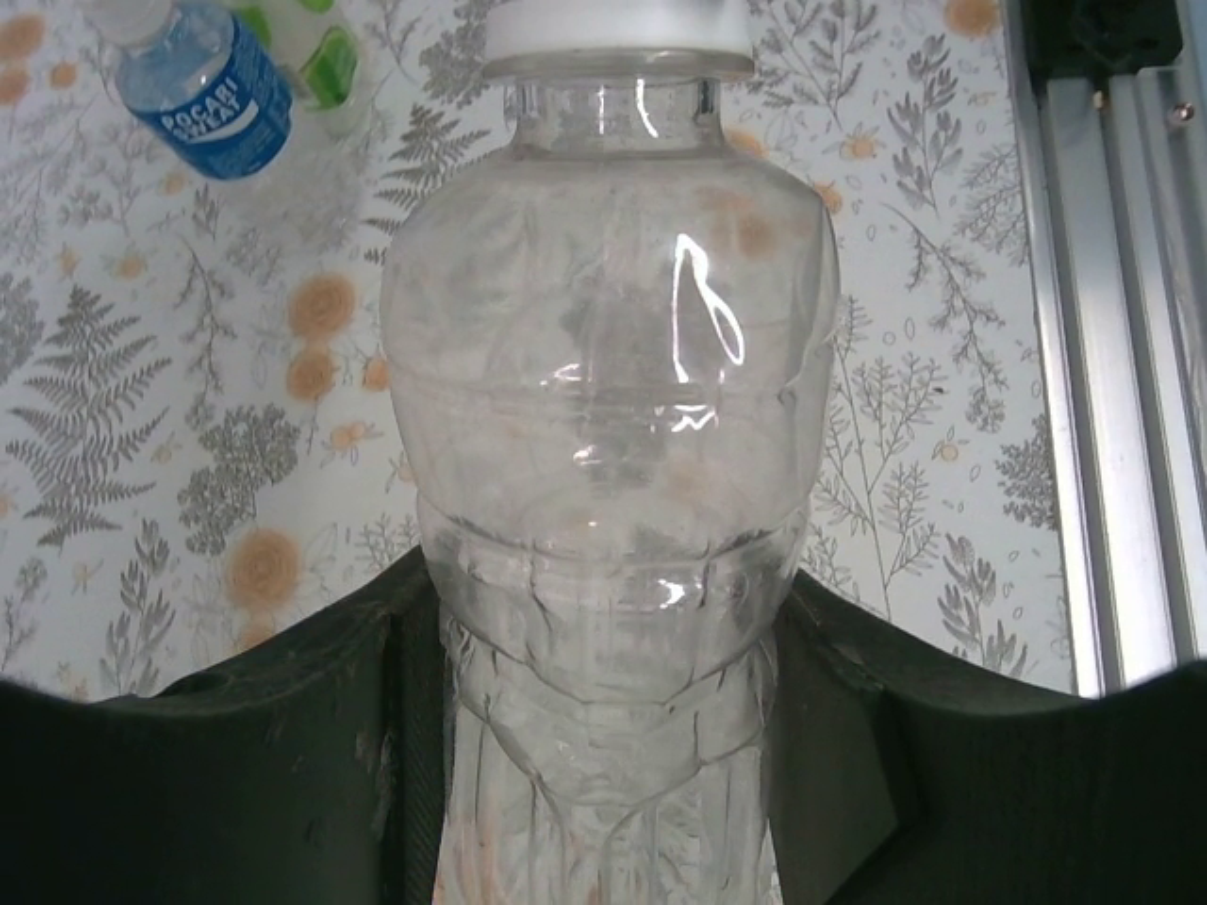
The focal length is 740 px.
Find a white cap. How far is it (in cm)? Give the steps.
Position in the image: (568, 29)
Edge pixels: (486, 34), (748, 26)
Size in the image = √((748 - 486)² + (34 - 26)²) = 262 px
True size ≈ 2.8 cm
Distance = focal length × true size / size in the image = 740 × 2.8 / 262 = 7.9 cm
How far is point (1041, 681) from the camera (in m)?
0.312
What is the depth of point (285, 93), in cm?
34.8
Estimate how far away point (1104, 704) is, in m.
0.040
